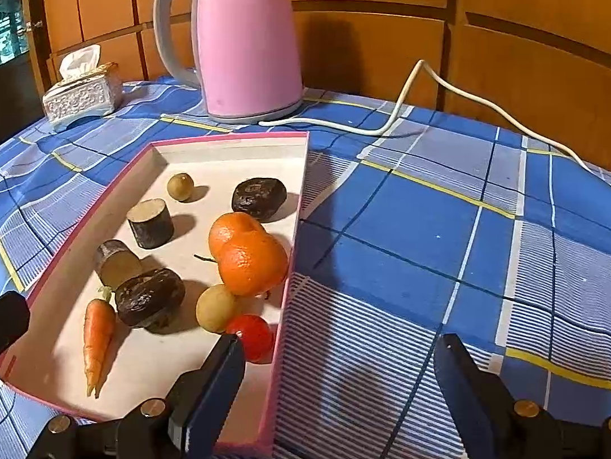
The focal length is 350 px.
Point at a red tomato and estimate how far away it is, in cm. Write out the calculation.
Pixel: (256, 338)
Edge pixels: (238, 316), (266, 354)
Size in pixels = sqrt((266 - 238)**2 + (354 - 316)**2) = 47 px
Real size ~ 2.5 cm
Depth = focal length * real size / size in pixels = 350 * 2.5 / 47 = 18.6 cm
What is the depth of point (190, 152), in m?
0.352
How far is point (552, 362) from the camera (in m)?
0.185
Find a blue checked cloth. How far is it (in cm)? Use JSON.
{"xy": [451, 223], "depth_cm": 28.8}
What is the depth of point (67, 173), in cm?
38.2
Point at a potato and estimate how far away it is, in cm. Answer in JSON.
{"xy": [216, 307], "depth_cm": 18.4}
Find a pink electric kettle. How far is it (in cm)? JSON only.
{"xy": [247, 75], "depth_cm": 39.7}
